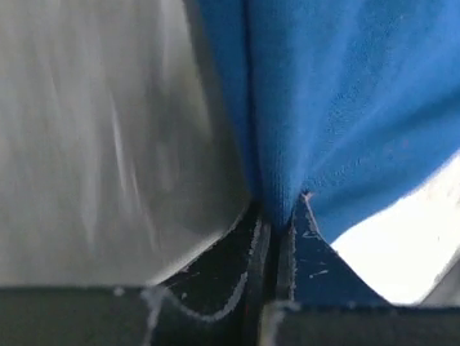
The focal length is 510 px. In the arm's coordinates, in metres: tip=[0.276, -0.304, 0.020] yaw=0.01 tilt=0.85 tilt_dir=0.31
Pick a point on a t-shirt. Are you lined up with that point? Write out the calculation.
T-shirt: pixel (409, 23)
Where the gripper would land, going straight down: (268, 192)
Gap right in the image ≈ 0.055 m
Gap up in the image ≈ 0.038 m
Image right, in the arm's axes = (cos(yaw), sin(yaw)) = (cos(0.01), sin(0.01)) = (1.000, 0.010)
Image up, in the arm's axes = (-sin(yaw), cos(yaw)) = (-0.010, 1.000)
Move = gap right * image right + gap up * image up = 0.055 * (1.000, 0.010) + 0.038 * (-0.010, 1.000) = (0.055, 0.039) m
Target = tip + move = (0.276, -0.304) + (0.055, 0.039) = (0.331, -0.265) m
Length of the move = sqrt(0.055^2 + 0.039^2) = 0.067 m
Lined up (within 0.02 m)? 0.067 >= 0.02, so no
